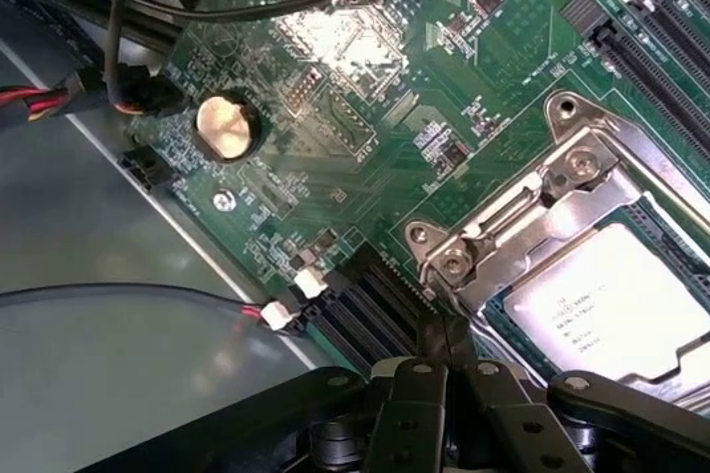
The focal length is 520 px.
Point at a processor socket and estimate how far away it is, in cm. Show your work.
Location: (608, 311)
Endpoints: (557, 259), (665, 374)
Apparent size = √((665 - 557)² + (374 - 259)²) = 158 px
True size ≈ 4.4 cm
Depth = focal length · true size / apparent size = 520 · 4.4 / 158 = 14.5 cm
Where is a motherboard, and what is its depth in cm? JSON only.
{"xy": [552, 133], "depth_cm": 13.6}
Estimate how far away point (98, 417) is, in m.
0.132
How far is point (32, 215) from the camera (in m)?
0.153
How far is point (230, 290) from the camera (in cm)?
18.4
